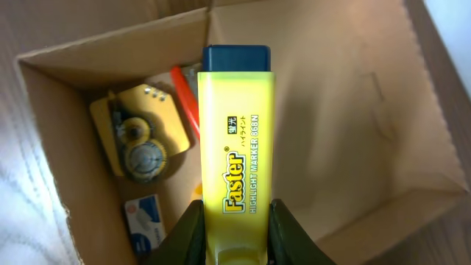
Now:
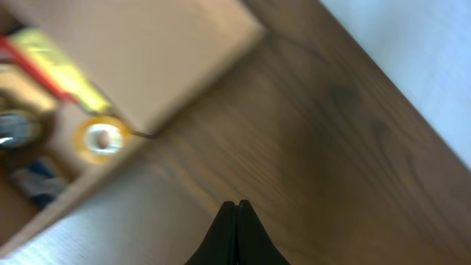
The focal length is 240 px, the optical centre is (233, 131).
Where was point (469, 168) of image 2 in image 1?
out of view
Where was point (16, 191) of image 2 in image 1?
[121, 223]
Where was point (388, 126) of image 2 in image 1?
out of view
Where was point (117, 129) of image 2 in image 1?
hidden
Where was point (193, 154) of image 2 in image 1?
hidden
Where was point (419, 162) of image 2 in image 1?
out of view
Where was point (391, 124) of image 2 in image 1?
out of view
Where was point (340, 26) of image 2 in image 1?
out of view
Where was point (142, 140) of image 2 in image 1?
hidden
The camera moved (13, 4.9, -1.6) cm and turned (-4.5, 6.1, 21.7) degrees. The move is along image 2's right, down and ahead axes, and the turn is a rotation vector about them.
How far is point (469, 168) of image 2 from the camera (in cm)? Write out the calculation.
Same point in image 1: out of view, so can't triangulate
Estimated depth ≈ 41.9 cm
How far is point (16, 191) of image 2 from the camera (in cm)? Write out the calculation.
Same point in image 1: (121, 223)
Lens distortion: small
Corrected for the turn = (121, 223) rotated by (4.5, -6.1, -21.7) degrees = (133, 246)
Shift in x = 133 - 16 = 117 px
Pixels from centre = 133 - 233 = -100 px
Depth = (focal length · move right - pixels from centre · move ahead) / shift = (240 · 13 - (-100) · (-1.6)) / 117 = (3120 - 160) / 117 = 2960 / 117 = 25.3 cm
